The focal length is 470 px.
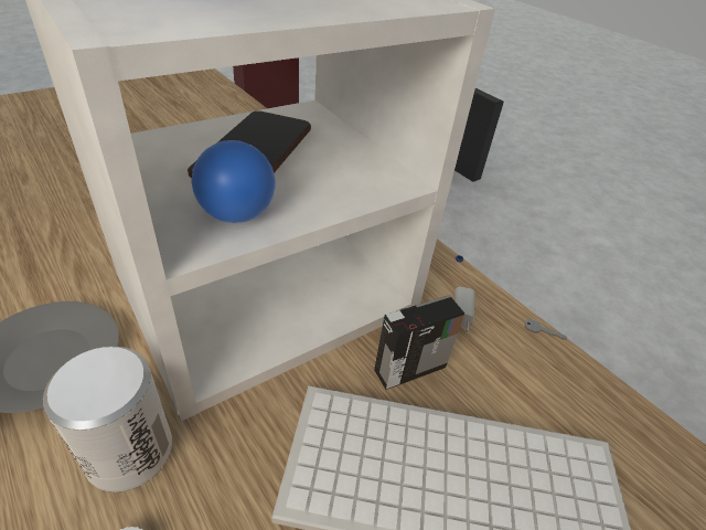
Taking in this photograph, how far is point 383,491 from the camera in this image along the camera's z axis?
0.406 metres

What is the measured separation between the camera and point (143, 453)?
384mm

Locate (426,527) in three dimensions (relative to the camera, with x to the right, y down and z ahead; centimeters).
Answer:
(6.0, 21.4, 38.8)

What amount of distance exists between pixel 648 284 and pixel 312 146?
156.7 centimetres

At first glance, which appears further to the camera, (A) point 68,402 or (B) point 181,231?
(B) point 181,231

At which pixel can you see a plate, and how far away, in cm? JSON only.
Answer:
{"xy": [46, 348], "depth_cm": 50.2}

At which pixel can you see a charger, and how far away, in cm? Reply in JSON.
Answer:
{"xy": [466, 304], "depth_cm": 58.0}

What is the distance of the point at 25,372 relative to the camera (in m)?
0.478

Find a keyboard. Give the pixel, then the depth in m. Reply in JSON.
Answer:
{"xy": [439, 472], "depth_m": 0.426}

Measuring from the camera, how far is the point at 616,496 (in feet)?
1.389

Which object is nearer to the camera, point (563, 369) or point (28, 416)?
point (28, 416)

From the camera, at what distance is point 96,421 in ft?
1.100

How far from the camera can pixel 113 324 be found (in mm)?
518

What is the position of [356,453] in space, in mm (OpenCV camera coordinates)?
(4, 171, 431)

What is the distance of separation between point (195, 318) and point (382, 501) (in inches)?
10.95

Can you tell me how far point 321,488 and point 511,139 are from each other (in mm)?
2334

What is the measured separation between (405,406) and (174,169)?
0.325 meters

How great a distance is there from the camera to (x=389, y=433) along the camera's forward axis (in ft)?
1.468

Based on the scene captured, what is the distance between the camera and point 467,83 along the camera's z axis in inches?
15.84

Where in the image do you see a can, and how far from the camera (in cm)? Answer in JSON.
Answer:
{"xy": [109, 417], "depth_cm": 33.9}

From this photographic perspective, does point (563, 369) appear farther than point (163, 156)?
Yes
